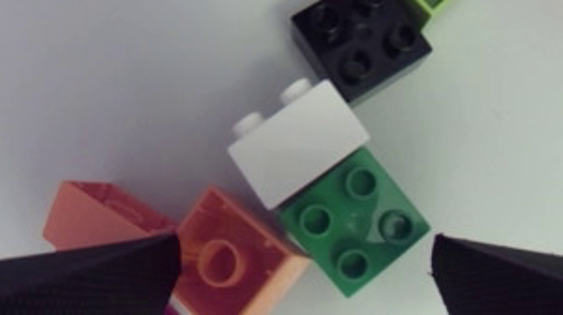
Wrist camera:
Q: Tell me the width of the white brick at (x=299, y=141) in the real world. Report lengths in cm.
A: 1.9 cm
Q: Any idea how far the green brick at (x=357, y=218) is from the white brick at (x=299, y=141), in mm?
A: 28 mm
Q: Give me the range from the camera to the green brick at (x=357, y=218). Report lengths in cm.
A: 11.5 cm
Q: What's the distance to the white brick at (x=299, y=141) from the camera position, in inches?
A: 4.2 in
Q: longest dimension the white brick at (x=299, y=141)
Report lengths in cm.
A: 3.1 cm
